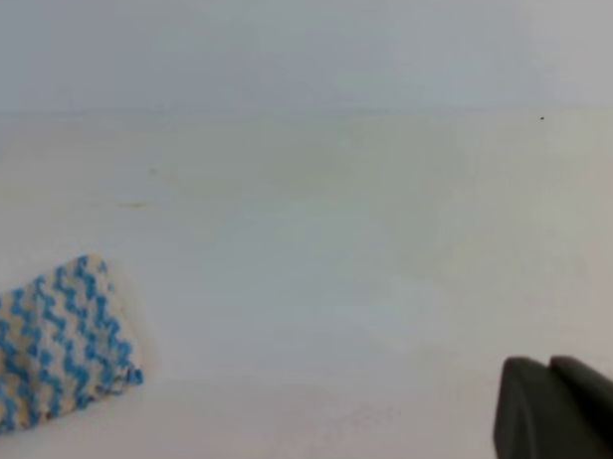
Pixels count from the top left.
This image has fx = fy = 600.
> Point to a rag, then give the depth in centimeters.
(52, 347), 33.6cm
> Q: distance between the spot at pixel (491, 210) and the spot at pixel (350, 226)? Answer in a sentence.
A straight line from the spot at pixel (491, 210) to the spot at pixel (350, 226) would be 11.2cm long.
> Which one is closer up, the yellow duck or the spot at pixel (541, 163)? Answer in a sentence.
I can't answer that: there isn't a yellow duck in the photo.
